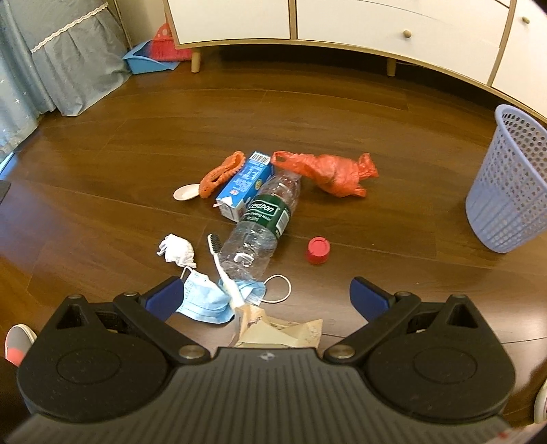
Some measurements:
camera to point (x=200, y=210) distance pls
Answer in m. 0.448 m
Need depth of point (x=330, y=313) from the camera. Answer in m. 0.334 m
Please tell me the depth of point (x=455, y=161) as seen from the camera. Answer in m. 0.471 m
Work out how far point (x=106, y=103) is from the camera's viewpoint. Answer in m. 0.763 m
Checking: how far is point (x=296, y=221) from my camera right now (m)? 0.419 m
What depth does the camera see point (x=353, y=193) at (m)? 0.416 m
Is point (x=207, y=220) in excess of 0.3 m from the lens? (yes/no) Yes
